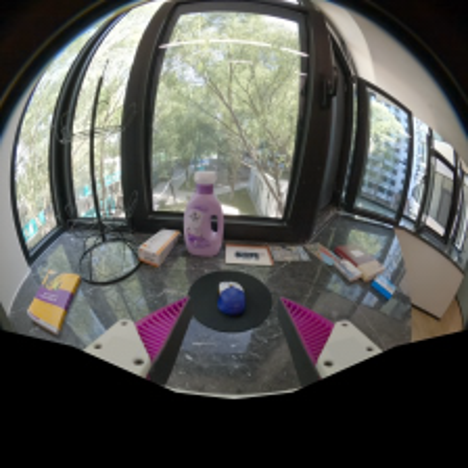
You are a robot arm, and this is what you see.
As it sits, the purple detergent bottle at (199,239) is 261 mm tall.
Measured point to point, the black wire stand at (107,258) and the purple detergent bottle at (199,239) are 344 mm apart.
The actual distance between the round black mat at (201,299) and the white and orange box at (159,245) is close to 229 mm.
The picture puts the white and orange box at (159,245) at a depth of 547 mm.
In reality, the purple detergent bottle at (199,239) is 116 mm wide.
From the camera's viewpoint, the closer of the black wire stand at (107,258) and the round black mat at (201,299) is the round black mat.
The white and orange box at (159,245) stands 55 mm high.
